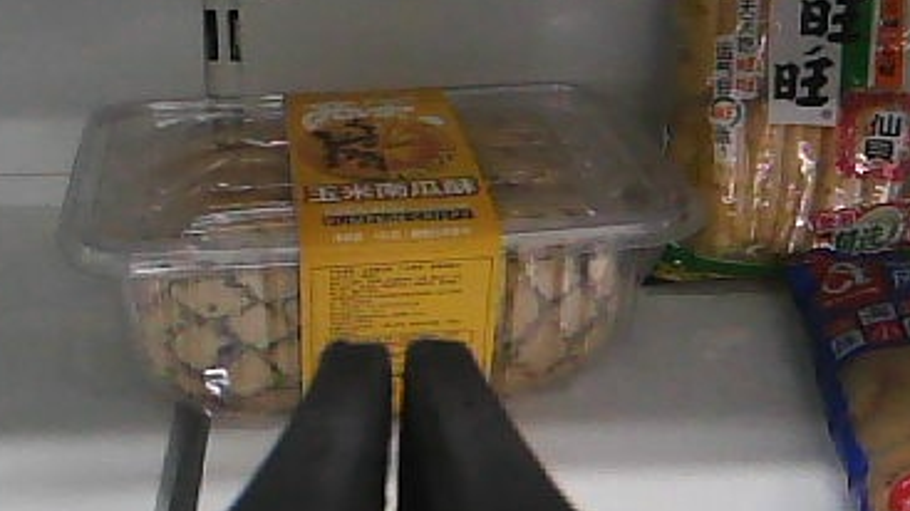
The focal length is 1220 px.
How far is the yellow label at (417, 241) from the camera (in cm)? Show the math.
Real size: about 7.0 cm
Edge pixels: (300, 249), (498, 237)
Size in pixels = sqrt((498 - 300)^2 + (249 - 237)^2) = 198 px
Distance = focal length * real size / size in pixels = 1220 * 7.0 / 198 = 43.1 cm
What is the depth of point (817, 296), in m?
0.522
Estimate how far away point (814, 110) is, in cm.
56.0
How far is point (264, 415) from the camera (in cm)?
47.5
